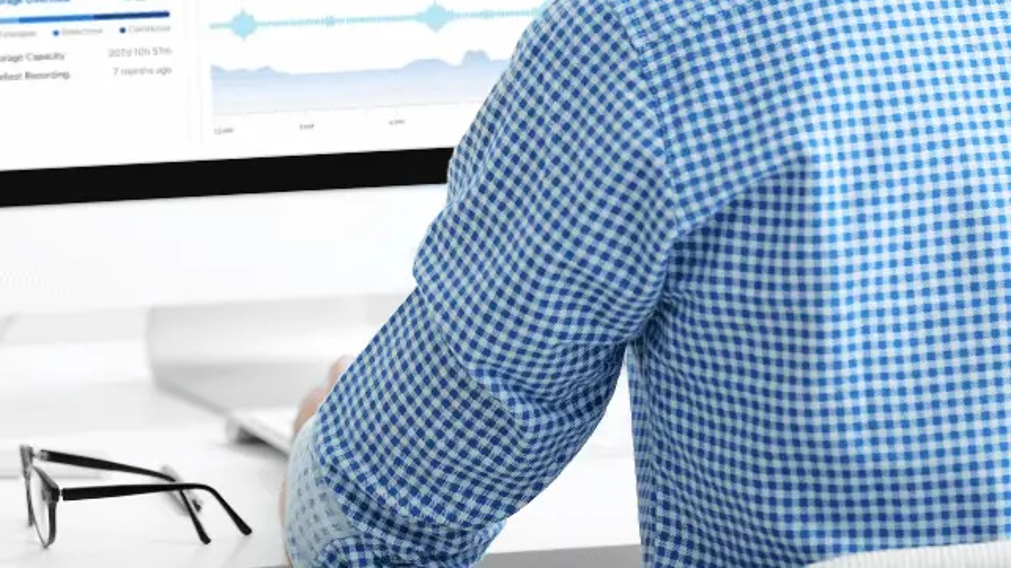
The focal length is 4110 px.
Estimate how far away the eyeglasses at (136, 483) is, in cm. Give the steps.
Edge pixels: (28, 524), (244, 520)
Actual size ≈ 11.8 cm
Size in pixels = √((244 − 28)² + (524 − 520)²) = 216 px
Distance from the camera = focal length × actual size ÷ size in pixels = 4110 × 11.8 ÷ 216 = 224.5 cm
